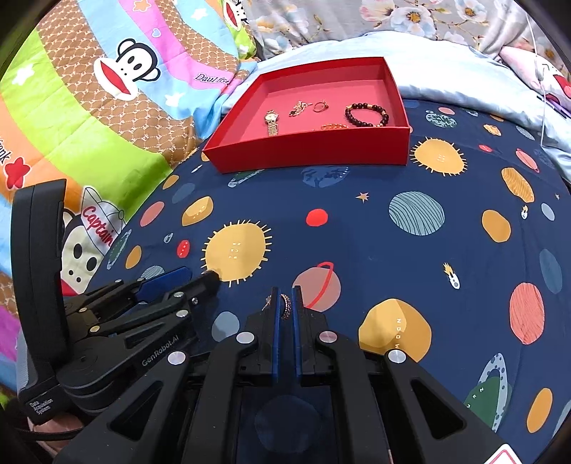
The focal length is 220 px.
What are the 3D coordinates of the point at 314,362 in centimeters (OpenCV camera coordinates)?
(1.0, 4.3, 7.0)

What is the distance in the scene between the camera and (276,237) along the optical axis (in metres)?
0.190

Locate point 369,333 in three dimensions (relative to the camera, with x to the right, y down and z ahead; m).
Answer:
(0.051, 0.058, 0.122)

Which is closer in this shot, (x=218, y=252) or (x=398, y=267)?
(x=398, y=267)

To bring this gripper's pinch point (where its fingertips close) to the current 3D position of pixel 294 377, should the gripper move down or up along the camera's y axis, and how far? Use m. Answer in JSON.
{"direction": "down", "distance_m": 0.049}

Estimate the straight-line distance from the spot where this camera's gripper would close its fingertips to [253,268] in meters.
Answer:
0.058

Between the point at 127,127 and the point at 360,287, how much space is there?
504 millimetres

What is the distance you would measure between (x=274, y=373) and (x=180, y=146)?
45.7cm

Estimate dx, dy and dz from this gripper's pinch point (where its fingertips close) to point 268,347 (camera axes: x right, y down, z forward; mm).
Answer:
(-8, 4, -52)

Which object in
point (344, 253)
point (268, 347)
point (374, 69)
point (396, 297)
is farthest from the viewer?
point (374, 69)

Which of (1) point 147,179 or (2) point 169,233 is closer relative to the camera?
(2) point 169,233

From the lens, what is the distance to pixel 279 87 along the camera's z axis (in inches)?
14.29

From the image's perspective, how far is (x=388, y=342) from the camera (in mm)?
114

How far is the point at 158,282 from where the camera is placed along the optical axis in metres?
0.159

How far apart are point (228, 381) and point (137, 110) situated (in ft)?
1.813

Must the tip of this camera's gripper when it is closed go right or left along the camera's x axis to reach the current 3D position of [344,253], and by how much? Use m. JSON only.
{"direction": "right", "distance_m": 0.042}

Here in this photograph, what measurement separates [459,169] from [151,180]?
1.543 ft

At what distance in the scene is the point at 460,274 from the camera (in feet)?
0.391

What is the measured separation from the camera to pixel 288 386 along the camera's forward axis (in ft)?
0.382

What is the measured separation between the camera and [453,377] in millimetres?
84

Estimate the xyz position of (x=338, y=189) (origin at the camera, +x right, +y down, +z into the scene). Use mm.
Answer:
(49, -48, 200)

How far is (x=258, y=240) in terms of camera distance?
195 mm

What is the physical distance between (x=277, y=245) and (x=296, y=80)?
0.349 m

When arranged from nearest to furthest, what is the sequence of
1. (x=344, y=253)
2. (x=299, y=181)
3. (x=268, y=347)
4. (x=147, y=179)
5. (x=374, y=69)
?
1. (x=268, y=347)
2. (x=344, y=253)
3. (x=299, y=181)
4. (x=374, y=69)
5. (x=147, y=179)

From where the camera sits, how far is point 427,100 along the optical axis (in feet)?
0.907

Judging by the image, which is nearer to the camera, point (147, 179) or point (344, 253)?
point (344, 253)

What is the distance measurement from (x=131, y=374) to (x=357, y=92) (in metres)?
0.418
